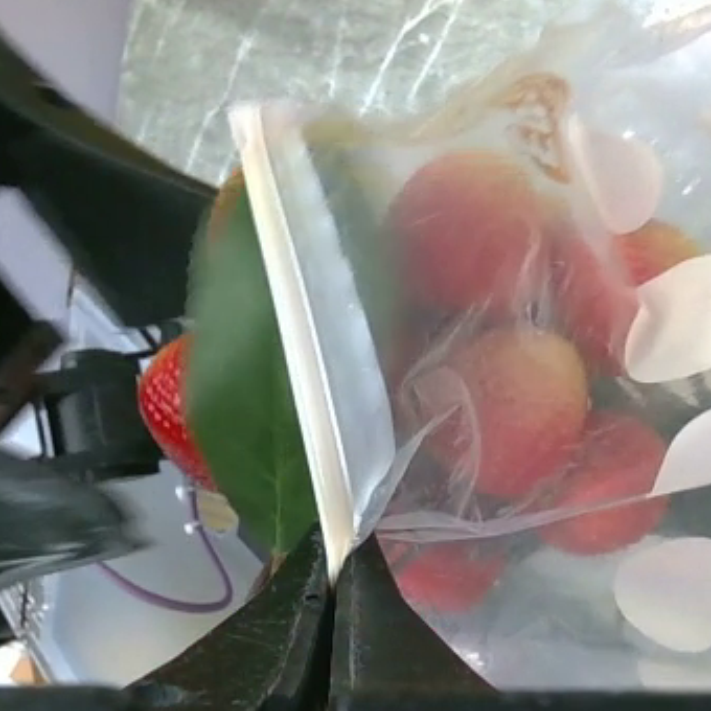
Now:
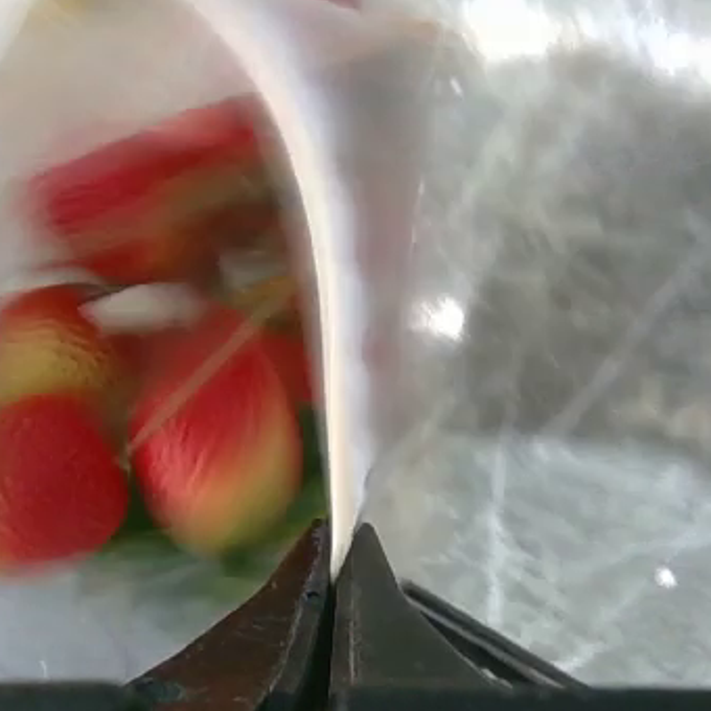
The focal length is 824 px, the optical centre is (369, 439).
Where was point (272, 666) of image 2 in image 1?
on the gripper
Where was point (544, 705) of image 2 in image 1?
on the gripper
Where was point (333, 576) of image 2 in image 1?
on the gripper
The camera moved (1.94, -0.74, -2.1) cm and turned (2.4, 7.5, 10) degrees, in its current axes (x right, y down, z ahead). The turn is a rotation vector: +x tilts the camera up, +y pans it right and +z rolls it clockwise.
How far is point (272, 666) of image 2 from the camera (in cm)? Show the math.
In image 1: it moves with the camera, so can't triangulate
Depth by eye ≈ 8.3 cm
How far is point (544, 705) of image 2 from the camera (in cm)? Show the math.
In image 1: it moves with the camera, so can't triangulate
Depth by eye ≈ 3.3 cm
